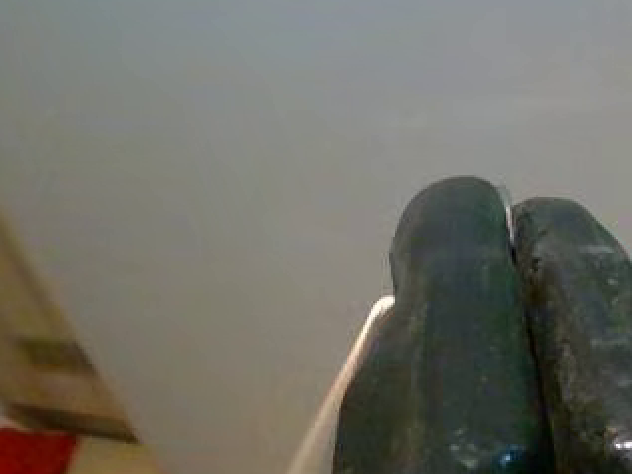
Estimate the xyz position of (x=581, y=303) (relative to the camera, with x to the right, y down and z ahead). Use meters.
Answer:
(0.022, 0.006, 0.065)

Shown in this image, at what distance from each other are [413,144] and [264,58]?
104 millimetres

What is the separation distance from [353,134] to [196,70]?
11.3cm

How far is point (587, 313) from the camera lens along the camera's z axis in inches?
2.54

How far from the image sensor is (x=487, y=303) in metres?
0.068

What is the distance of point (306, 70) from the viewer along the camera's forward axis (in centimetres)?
47.8

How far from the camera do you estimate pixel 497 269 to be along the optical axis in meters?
0.073

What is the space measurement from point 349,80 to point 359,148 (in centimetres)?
4.5

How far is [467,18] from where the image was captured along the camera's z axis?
0.402 meters

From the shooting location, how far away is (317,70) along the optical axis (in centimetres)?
47.3

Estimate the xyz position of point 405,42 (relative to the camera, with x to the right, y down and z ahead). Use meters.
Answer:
(0.049, -0.105, 0.431)

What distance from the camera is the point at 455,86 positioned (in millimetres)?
430

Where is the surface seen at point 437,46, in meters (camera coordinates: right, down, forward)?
(0.065, -0.101, 0.421)

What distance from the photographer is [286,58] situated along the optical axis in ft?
1.575

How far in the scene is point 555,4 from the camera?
37.2cm
